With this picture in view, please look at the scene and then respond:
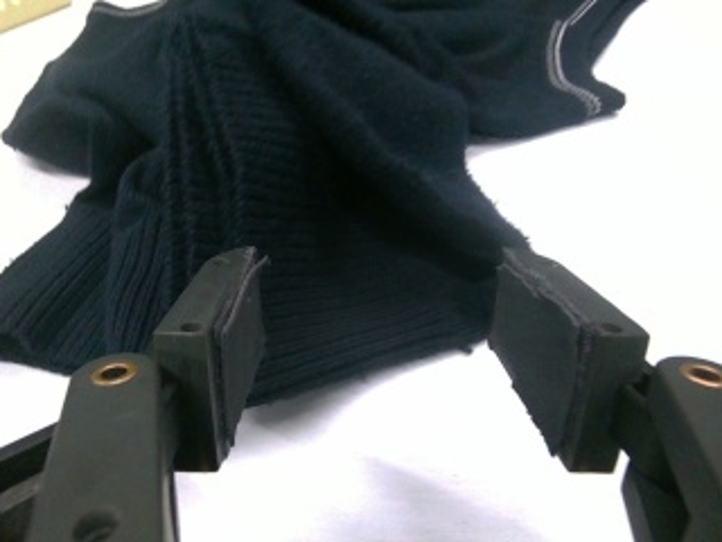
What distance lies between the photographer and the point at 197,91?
0.491 feet

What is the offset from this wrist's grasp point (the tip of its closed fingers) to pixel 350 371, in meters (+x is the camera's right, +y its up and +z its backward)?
(-0.007, -0.024, -0.037)

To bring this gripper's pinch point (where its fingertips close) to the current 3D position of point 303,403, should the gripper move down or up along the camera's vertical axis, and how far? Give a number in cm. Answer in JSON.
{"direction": "down", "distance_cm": 3.1}

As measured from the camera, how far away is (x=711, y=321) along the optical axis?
160 mm

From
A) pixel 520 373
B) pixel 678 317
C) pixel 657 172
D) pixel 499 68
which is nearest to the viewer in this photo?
pixel 520 373

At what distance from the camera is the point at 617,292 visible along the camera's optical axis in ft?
0.56

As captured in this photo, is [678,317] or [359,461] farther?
[678,317]

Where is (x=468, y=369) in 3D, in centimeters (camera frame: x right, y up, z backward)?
(3.3, -3.0, -15.3)

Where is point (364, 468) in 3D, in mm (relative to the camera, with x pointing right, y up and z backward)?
(1, -53, -130)

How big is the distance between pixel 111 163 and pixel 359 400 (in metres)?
0.14

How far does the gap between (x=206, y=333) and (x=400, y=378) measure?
8.9cm

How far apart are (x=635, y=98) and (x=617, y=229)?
119mm

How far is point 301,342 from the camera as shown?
0.15m

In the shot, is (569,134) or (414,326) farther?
(569,134)

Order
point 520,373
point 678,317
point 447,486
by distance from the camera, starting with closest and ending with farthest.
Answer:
1. point 520,373
2. point 447,486
3. point 678,317

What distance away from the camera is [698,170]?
0.719ft

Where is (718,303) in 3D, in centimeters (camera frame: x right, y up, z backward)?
(11.7, -1.1, -16.6)

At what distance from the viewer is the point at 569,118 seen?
9.82 inches

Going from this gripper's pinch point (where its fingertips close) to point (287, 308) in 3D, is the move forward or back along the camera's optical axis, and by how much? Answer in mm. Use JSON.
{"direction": "forward", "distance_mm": 37}

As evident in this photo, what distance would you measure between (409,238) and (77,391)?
0.419 feet

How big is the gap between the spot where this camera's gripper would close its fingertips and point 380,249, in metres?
0.06

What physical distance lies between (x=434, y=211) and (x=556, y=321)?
0.09 m

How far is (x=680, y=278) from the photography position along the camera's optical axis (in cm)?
17.4

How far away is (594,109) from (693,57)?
0.11m

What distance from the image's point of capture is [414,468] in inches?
5.16

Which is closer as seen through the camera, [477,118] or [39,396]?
[39,396]

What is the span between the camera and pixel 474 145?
239mm
